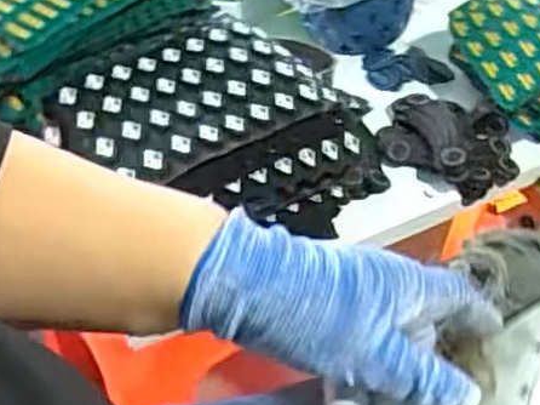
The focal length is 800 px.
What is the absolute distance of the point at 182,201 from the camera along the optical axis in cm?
36.6

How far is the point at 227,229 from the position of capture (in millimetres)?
353

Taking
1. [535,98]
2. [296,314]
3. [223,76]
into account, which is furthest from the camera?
[535,98]

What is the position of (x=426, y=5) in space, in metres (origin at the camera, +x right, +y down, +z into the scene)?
(0.208, -0.263, 1.031)

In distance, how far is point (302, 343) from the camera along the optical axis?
34.5 cm

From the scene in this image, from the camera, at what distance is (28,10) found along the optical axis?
0.688 metres

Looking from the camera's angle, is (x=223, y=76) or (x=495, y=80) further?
(x=495, y=80)

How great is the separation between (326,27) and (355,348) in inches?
25.74

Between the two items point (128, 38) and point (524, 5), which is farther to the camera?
point (524, 5)

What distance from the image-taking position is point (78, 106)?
0.661 m

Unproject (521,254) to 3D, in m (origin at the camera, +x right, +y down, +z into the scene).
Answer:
(0.155, 0.032, 0.480)

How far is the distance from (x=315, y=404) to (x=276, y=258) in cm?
32.8

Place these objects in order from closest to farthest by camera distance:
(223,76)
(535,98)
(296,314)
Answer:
(296,314) → (223,76) → (535,98)

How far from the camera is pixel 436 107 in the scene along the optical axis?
870 millimetres

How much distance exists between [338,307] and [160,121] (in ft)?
1.085

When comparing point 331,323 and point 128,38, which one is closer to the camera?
point 331,323

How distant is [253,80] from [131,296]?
0.350 meters

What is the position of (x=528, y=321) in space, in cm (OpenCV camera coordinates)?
(13.3, 6.2, 40.3)

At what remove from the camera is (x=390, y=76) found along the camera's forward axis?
93.8 cm

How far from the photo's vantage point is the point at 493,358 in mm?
391

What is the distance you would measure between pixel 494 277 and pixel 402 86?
0.501 metres

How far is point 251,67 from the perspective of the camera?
68.5 cm

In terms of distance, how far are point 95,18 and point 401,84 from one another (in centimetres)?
38.3
